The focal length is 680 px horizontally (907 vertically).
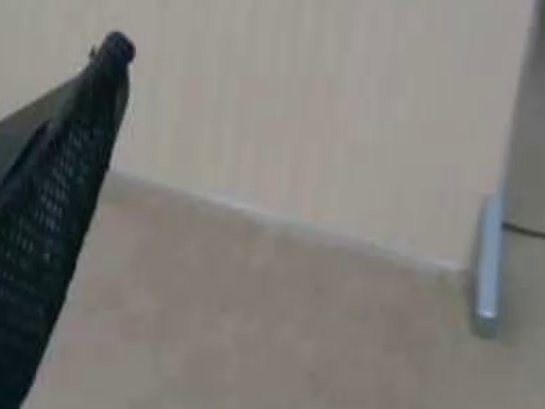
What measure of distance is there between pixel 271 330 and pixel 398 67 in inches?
13.77

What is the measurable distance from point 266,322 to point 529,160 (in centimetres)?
86.9

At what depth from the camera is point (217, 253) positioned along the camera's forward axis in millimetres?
1009

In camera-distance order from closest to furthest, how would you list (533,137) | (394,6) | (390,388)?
(390,388), (394,6), (533,137)

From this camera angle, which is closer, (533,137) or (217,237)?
(217,237)

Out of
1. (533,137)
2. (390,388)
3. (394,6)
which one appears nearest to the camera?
(390,388)

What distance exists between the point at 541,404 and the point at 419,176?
0.314 meters

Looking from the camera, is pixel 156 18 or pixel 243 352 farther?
pixel 156 18

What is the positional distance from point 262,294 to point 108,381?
0.772 ft

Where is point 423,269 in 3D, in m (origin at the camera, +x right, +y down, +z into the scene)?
(0.240, 0.077, 1.064)

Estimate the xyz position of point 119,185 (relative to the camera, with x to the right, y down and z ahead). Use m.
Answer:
(-0.234, -0.026, 1.113)

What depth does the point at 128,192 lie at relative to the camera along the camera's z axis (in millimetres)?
1101

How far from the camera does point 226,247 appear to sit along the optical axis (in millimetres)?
1027

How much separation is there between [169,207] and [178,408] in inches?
14.02

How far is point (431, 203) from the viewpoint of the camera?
3.452ft

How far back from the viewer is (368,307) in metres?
0.968

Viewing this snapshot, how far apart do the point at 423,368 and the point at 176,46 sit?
1.688ft

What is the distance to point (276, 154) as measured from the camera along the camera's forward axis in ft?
3.539

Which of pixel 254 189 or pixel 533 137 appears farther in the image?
pixel 533 137

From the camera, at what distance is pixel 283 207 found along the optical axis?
3.617 feet

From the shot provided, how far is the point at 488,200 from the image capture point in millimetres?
1031

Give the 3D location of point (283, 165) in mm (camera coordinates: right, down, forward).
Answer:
(21, -47, 1082)

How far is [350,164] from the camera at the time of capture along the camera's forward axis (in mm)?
1060
